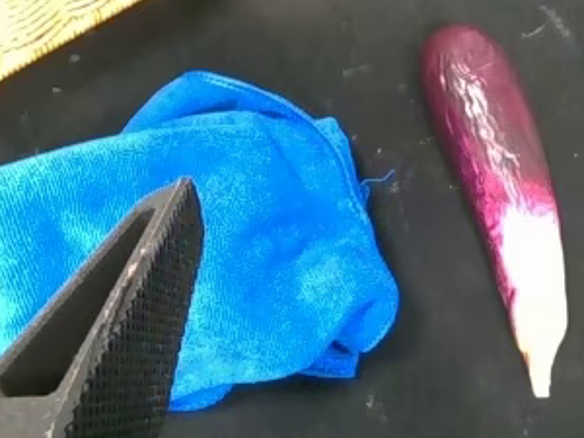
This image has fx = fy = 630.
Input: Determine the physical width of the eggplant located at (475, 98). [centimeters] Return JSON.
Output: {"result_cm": 3.5}
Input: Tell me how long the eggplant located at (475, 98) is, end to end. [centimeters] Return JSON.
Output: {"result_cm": 15.0}
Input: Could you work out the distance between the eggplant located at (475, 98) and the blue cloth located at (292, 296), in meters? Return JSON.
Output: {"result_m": 0.120}
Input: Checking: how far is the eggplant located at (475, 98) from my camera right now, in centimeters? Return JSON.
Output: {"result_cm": 27.9}
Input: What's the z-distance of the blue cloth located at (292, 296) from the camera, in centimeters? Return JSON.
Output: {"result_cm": 23.5}
